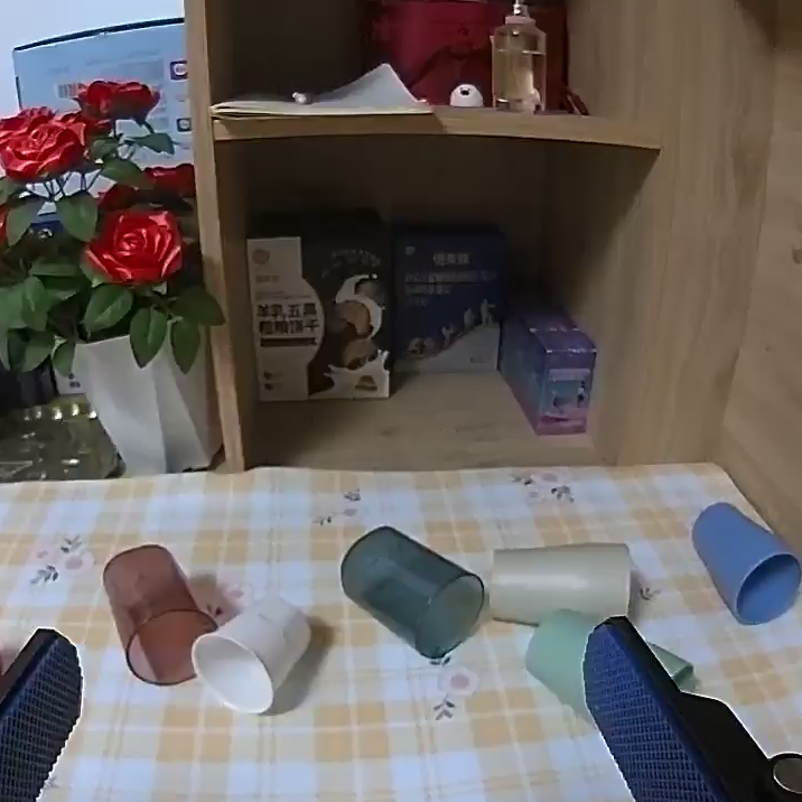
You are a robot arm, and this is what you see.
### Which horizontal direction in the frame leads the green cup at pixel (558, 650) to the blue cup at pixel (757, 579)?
Right

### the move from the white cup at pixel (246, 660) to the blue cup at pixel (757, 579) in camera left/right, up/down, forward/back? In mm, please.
Right by 421 mm / up by 34 mm / forward by 45 mm

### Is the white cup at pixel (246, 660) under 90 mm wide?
Yes

